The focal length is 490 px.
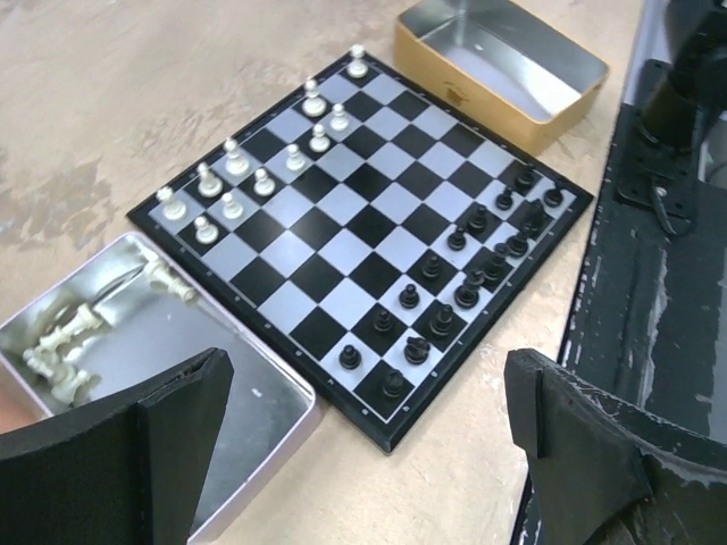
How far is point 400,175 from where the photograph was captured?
0.42 m

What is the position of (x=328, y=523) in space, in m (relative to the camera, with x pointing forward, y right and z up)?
(0.316, -0.022, -0.163)

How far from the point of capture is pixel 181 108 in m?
0.49

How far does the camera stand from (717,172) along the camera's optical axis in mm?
436

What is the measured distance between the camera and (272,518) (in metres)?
0.32

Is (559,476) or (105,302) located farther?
(105,302)

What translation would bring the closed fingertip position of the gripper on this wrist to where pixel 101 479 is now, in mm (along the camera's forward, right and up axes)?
(-64, -47, -8)

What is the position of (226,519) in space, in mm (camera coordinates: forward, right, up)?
(303, -84, -152)

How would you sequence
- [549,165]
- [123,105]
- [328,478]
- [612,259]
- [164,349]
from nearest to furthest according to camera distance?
[328,478] < [164,349] < [612,259] < [549,165] < [123,105]

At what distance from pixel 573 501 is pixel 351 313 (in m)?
0.28

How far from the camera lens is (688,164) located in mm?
433

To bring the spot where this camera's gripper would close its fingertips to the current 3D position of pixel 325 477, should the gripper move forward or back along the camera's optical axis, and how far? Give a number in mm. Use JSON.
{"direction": "forward", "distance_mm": 181}

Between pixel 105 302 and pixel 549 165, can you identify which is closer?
pixel 105 302

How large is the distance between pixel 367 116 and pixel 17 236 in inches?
12.33

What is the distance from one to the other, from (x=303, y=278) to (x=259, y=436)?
11.8 centimetres

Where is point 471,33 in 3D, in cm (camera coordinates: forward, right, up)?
(53.5, 12.1, 26.5)

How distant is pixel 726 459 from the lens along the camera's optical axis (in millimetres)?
65

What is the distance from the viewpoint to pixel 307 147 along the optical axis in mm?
440

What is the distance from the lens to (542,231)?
1.302 feet

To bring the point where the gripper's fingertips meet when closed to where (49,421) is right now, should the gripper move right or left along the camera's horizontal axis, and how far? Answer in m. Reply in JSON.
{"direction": "left", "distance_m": 0.058}

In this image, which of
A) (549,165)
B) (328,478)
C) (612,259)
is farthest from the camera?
(549,165)

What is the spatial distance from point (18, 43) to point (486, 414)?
1.929 ft

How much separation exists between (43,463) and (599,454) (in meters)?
0.09

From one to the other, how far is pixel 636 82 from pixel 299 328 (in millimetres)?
440

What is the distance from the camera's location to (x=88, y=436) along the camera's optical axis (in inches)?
3.22

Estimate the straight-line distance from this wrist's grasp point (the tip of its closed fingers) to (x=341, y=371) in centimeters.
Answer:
20.4
